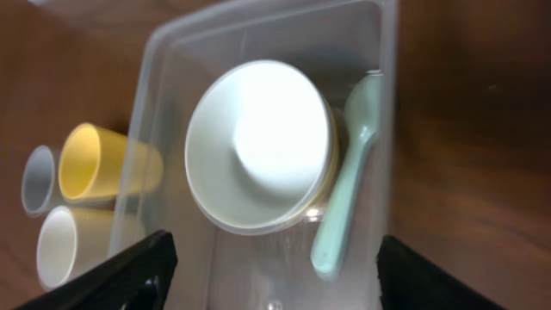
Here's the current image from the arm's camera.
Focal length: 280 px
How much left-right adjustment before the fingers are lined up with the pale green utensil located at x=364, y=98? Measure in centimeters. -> Maybe 7.2 cm to the right.
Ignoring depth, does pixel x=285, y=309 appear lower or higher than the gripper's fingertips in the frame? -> In the frame, pixel x=285, y=309 appears lower than the gripper's fingertips.
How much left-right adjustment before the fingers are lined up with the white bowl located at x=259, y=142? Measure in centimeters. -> Maybe 1.2 cm to the left.
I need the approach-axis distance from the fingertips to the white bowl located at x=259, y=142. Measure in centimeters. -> About 14.0 cm, forward only.
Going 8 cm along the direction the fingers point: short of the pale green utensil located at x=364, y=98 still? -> Yep
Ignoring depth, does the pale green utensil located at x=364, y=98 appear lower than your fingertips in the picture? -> Nope.
